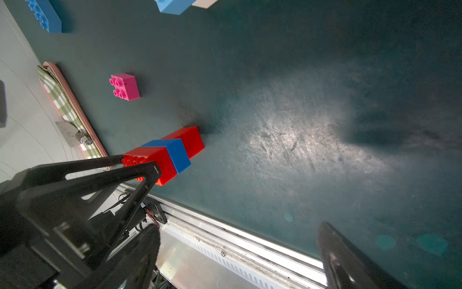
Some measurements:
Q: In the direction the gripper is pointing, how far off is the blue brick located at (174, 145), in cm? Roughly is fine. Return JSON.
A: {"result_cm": 9}
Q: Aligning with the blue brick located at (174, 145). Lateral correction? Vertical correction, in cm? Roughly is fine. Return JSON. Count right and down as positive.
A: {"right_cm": -7, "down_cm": -1}
